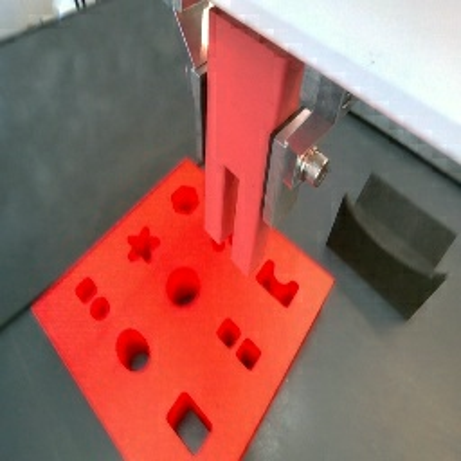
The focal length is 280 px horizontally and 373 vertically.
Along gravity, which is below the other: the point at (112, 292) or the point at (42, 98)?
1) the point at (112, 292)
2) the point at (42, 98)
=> 1
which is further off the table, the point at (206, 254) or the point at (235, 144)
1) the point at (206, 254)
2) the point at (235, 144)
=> 2
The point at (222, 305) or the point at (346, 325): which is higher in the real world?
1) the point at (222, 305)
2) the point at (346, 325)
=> 1
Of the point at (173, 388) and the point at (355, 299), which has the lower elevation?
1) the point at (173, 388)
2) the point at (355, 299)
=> 2
